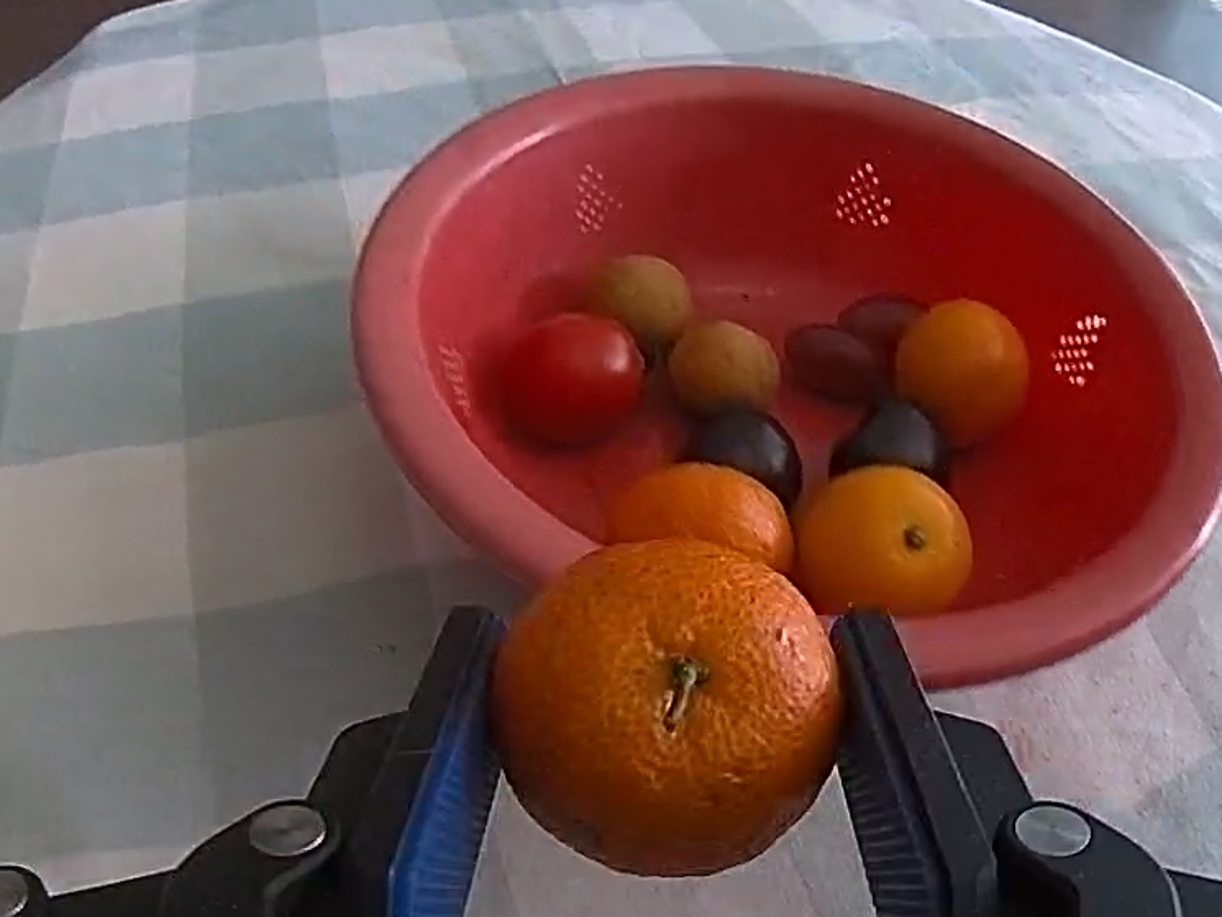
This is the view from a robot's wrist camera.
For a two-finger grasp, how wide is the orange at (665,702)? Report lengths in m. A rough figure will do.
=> Roughly 0.04 meters.
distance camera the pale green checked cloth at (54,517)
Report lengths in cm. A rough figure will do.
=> I'd say 21 centimeters.
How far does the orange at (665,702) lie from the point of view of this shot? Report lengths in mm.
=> Maybe 96 millimeters.
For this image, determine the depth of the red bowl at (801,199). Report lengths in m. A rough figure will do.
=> 0.28 meters, roughly.
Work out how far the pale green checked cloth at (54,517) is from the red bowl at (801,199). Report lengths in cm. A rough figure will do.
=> Around 21 centimeters, point to point.
